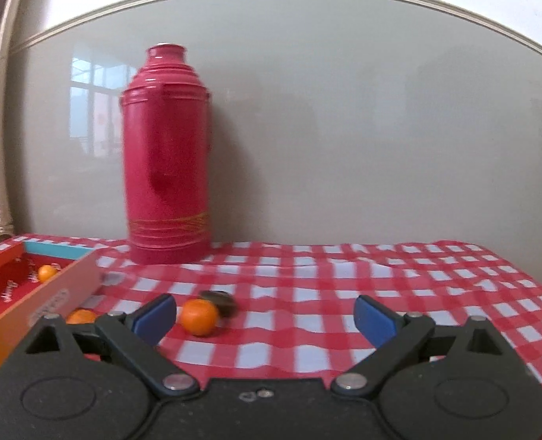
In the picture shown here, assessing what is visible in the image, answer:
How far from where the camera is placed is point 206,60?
51.0cm

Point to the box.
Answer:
(14, 304)

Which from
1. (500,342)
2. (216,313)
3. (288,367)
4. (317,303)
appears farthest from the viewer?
(317,303)

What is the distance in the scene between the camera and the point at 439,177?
540mm

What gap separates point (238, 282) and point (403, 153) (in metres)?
0.40

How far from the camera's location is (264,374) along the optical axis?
0.747 ft

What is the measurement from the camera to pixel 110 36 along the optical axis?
19.53 inches

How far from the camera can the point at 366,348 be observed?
0.26 m

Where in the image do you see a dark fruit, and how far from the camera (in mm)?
[219, 300], 314 mm

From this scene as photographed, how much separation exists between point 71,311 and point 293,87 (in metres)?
0.52

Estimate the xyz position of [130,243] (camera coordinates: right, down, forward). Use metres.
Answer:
(-0.235, 0.039, 0.453)

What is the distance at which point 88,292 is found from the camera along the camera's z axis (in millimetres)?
328

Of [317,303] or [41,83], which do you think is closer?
[317,303]

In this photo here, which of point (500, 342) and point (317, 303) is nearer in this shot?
point (500, 342)

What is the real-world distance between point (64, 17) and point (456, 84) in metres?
0.98

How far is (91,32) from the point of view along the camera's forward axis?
49.2 cm

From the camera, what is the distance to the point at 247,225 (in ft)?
1.90

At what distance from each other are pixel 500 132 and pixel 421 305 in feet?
1.63

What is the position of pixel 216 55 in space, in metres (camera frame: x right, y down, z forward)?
(-0.106, -0.325, 0.506)
